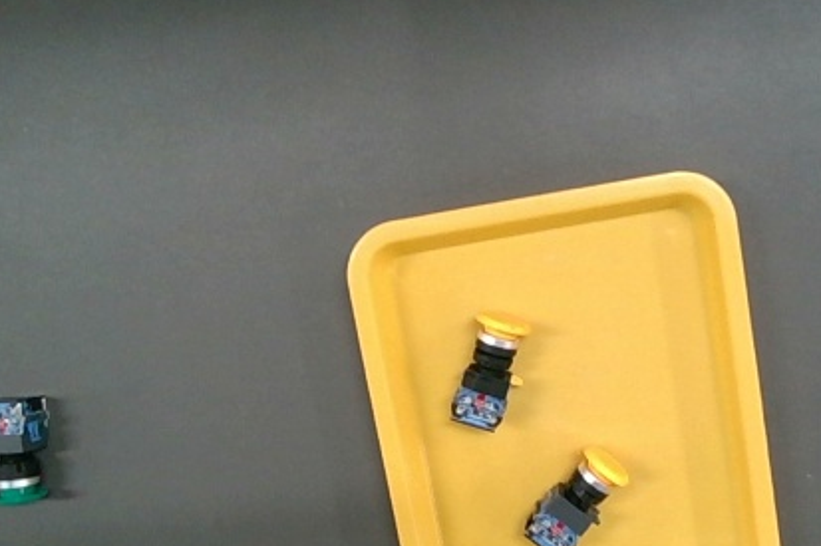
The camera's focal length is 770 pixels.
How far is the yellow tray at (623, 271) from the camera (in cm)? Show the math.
Real size ≈ 26.1 cm
Edge pixels: (384, 459), (761, 396)
Apparent size = √((761 − 384)² + (459 − 396)²) = 382 px
Depth = focal length × real size ÷ apparent size = 770 × 26.1 ÷ 382 = 52.6 cm
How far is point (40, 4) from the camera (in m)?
0.546
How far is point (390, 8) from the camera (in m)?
0.529
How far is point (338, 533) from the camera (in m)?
0.583
